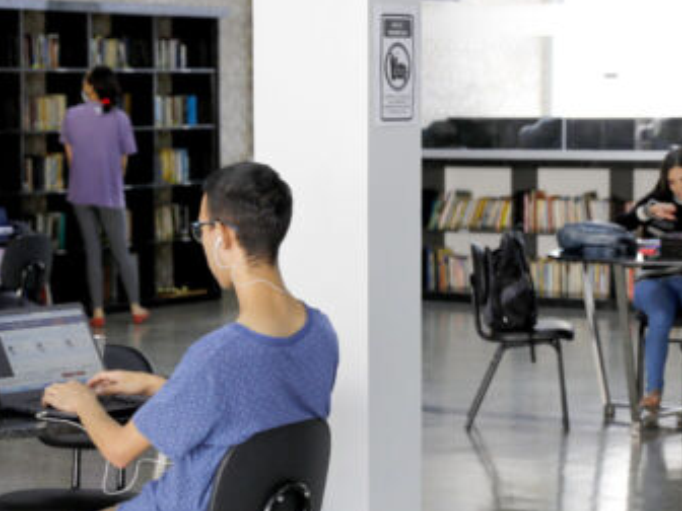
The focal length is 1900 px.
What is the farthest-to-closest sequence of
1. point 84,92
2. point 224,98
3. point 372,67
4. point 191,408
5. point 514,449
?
point 224,98 → point 84,92 → point 514,449 → point 372,67 → point 191,408

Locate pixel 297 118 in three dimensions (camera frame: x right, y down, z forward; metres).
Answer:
(-0.11, -0.35, 4.87)

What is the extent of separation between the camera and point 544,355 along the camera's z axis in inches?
453

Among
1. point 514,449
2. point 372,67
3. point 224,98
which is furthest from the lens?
point 224,98

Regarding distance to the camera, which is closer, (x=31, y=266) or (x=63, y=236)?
(x=31, y=266)

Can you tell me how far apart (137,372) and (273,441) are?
2.85ft

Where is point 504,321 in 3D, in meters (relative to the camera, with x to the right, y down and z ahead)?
(0.76, 0.31, 8.83)

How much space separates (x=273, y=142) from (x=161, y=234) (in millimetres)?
9593

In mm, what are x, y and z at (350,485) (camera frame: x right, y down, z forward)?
(23, 585, 4819)

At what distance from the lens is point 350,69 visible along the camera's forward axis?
4780 mm

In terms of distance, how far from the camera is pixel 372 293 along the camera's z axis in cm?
481

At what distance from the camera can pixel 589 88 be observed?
2009 cm

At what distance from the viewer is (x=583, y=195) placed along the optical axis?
1421 cm

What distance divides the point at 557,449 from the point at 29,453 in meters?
2.33

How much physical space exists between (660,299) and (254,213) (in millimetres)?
5117

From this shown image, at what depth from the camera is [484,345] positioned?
1187 centimetres

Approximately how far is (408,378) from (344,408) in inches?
8.9

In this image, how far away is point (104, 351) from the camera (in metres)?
5.08

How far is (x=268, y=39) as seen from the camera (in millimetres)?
4910

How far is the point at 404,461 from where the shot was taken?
497 cm

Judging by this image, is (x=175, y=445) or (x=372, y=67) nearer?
(x=175, y=445)

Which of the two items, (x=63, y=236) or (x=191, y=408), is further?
(x=63, y=236)

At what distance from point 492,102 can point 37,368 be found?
14963 millimetres
